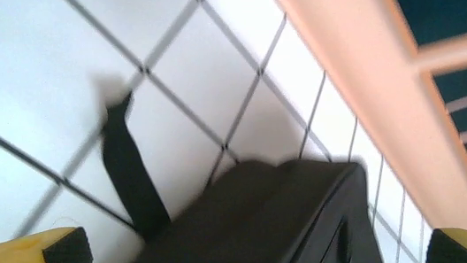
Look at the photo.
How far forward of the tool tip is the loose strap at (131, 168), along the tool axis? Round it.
About 14 centimetres
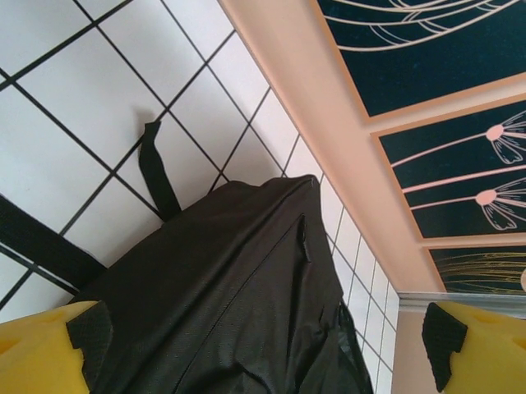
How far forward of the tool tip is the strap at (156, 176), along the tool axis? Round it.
About 24 centimetres
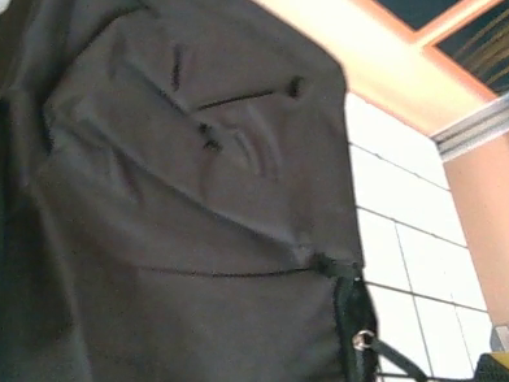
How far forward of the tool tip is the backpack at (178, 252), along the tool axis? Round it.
About 19 centimetres
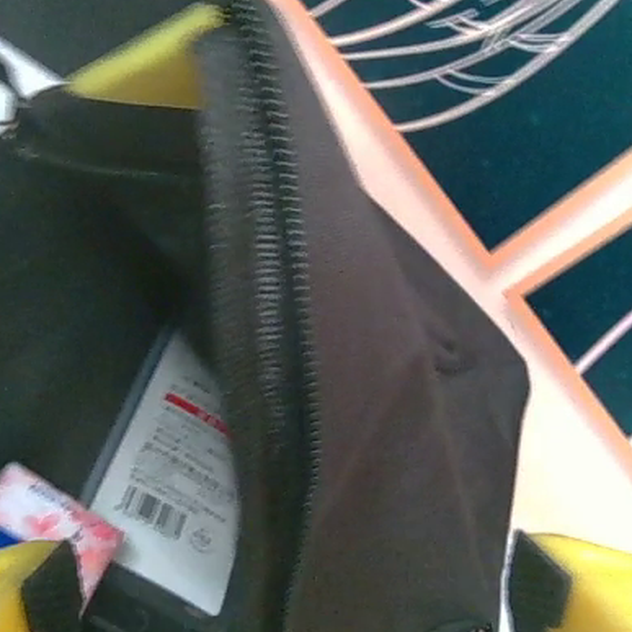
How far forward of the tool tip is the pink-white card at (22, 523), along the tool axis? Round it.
About 10 centimetres
